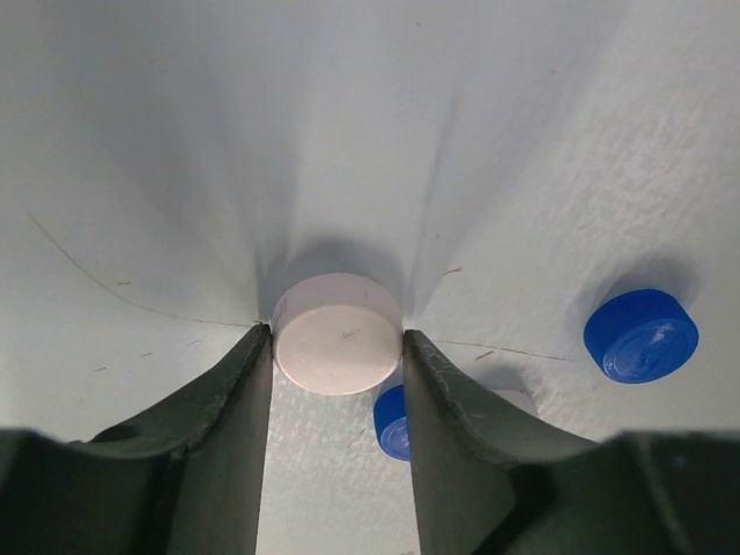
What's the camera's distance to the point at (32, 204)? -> 12.4cm
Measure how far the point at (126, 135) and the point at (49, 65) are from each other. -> 2.1cm
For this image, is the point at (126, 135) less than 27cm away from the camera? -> Yes
